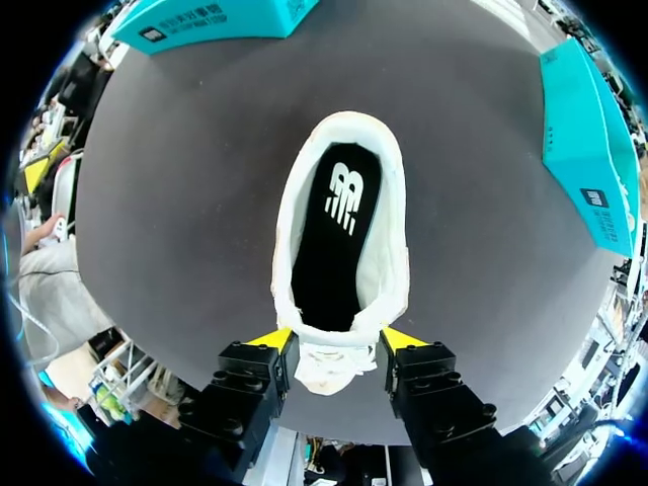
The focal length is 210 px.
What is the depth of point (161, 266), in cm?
24.8
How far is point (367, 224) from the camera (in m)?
0.184
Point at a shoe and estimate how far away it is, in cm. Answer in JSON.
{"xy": [340, 260], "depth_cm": 19.7}
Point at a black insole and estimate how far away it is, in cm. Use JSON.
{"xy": [345, 189], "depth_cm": 17.8}
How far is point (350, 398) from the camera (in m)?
0.288
